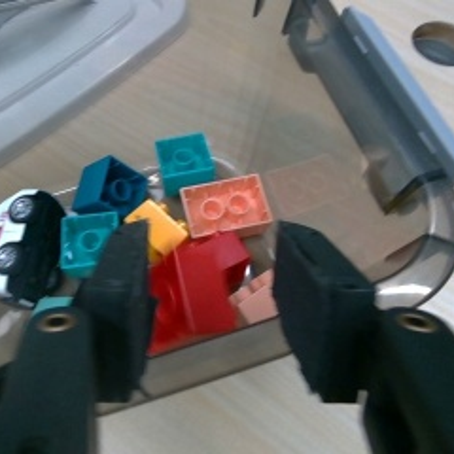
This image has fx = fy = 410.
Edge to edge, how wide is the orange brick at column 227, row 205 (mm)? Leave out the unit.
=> 32
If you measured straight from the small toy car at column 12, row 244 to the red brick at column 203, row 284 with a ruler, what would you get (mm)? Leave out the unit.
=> 99
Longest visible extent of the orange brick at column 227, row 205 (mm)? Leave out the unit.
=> 49
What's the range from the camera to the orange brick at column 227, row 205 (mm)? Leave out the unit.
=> 242
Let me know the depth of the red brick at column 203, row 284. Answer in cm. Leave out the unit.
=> 20.7
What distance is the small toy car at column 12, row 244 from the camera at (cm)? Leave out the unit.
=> 21.0
